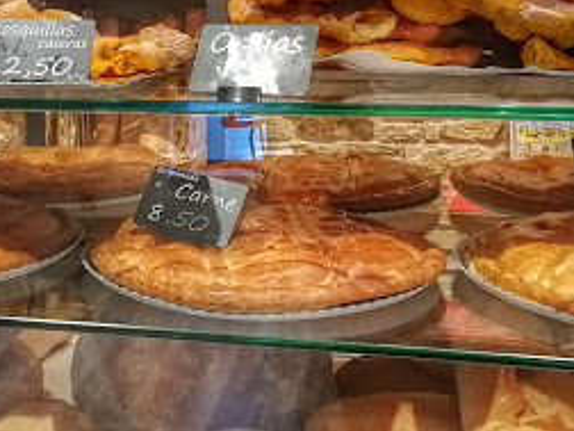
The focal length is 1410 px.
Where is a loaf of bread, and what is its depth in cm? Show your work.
Location: (194, 388)
Endpoints: (74, 388), (333, 388)
Apparent size = 333 - 74 = 259 px
True size ≈ 24.7 cm
Distance = focal length × true size / apparent size = 1410 × 24.7 / 259 = 134.5 cm
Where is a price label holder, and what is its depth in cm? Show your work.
Location: (253, 58)
Endpoints: (194, 60), (313, 55)
Apparent size = √((313 - 194)² + (60 - 55)²) = 119 px
True size ≈ 9.9 cm
Distance = focal length × true size / apparent size = 1410 × 9.9 / 119 = 117.3 cm
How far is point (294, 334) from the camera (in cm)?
113.0
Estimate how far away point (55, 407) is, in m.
1.36
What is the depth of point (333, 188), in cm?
138.1
